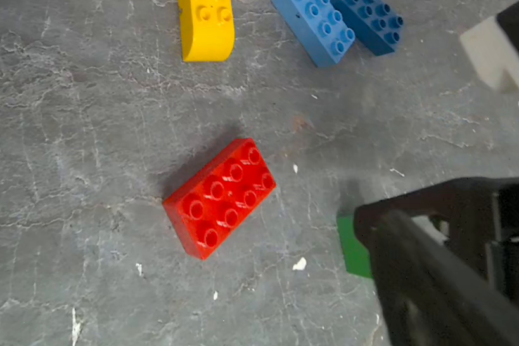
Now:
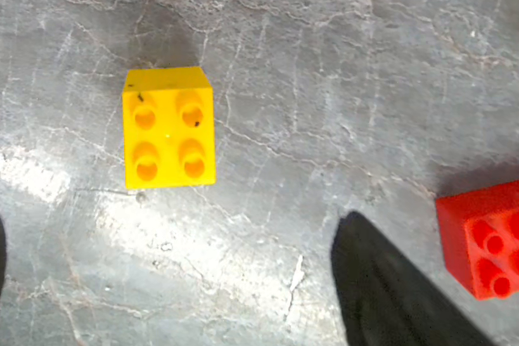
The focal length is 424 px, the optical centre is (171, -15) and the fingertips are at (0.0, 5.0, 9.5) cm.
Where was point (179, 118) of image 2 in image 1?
out of view
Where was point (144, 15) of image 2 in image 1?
out of view
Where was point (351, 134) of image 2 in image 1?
[85, 181]
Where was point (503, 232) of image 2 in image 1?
[201, 198]
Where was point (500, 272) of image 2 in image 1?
[208, 228]
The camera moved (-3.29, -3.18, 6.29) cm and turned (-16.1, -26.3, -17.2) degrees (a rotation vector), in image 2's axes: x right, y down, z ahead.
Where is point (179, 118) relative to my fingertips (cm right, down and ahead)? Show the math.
Match in image 1: out of view, so can't triangulate
Depth by eye ~ 14.3 cm
Right of the camera ~ 0.3 cm
Down from the camera ~ 4.2 cm
Offset = (right, down, depth) - fingertips = (0.3, 4.2, 14.3) - (0.0, 5.0, 9.5) = (0.3, -0.8, 4.8) cm
Between the fingers? no
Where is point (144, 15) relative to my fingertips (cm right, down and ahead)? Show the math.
Match in image 1: out of view, so can't triangulate
Depth by eye ~ 18.4 cm
Right of the camera = (x - centre x) * depth / focal length = (144 - 171) * 18.4 / 424 = -1.2 cm
Down from the camera = (y - centre y) * depth / focal length = (15 - (-15)) * 18.4 / 424 = 1.3 cm
Offset = (right, down, depth) - fingertips = (-1.2, 1.3, 18.4) - (0.0, 5.0, 9.5) = (-1.2, -3.7, 8.9) cm
Between the fingers? no
